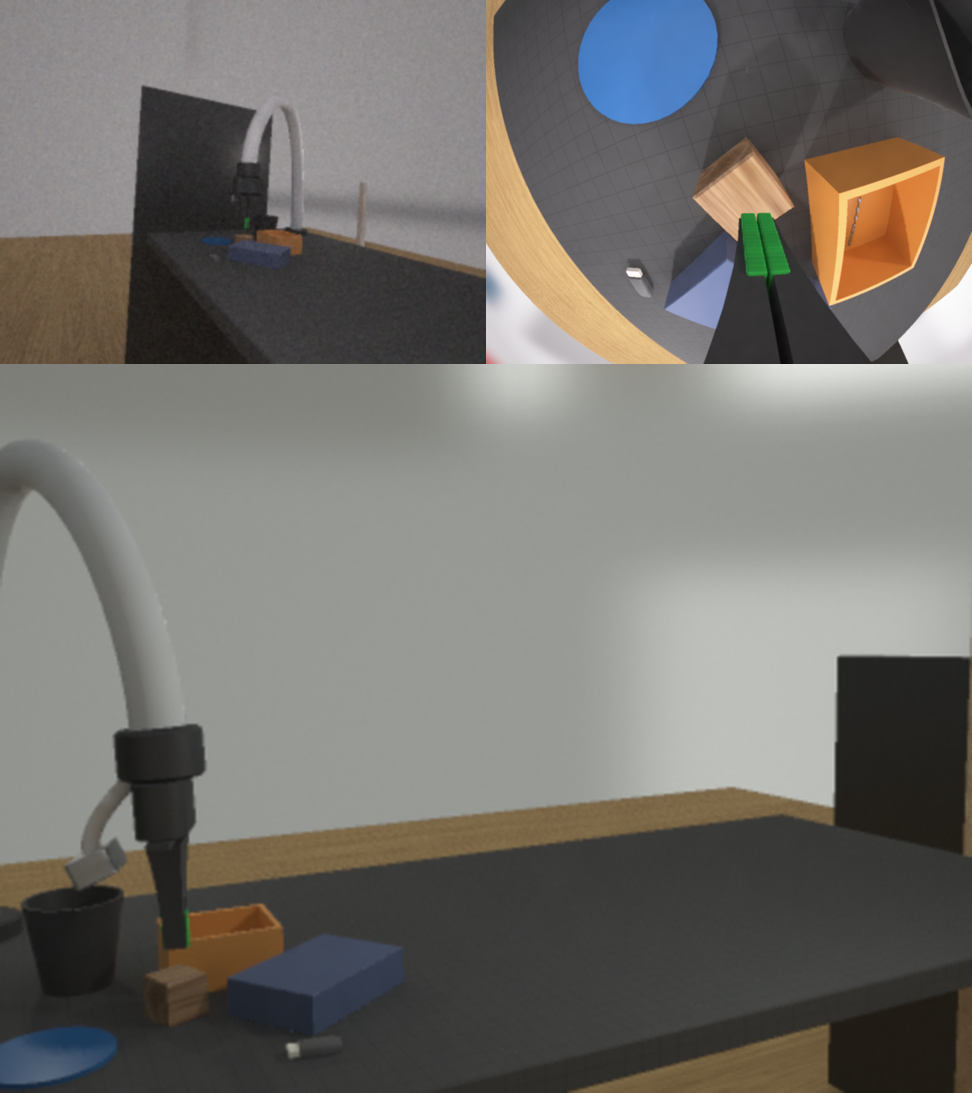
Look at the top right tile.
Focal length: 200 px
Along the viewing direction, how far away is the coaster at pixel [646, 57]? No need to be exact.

roughly 98 millimetres

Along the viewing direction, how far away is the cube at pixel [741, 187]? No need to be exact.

roughly 95 millimetres

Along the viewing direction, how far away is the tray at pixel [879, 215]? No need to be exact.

roughly 143 millimetres

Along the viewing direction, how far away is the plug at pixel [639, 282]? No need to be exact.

roughly 167 millimetres

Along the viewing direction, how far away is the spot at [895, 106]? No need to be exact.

roughly 109 millimetres

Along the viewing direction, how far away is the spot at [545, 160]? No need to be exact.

roughly 127 millimetres

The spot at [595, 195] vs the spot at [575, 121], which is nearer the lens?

the spot at [575, 121]

